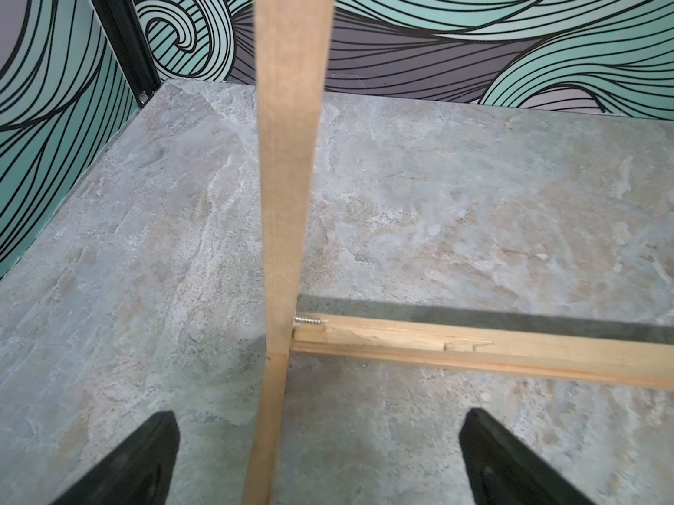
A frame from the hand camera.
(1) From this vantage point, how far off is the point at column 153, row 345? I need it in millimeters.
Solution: 170 mm
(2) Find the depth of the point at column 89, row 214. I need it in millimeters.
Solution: 228 mm
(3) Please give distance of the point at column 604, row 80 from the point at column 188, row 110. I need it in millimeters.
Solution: 494 mm
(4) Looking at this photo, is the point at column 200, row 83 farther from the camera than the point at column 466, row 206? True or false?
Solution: True
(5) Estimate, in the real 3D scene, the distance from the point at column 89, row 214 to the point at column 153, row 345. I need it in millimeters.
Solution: 137 mm
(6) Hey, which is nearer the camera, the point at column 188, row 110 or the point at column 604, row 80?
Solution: The point at column 188, row 110
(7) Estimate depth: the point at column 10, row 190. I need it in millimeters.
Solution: 234 mm
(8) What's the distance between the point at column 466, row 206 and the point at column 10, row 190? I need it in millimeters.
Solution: 395 mm
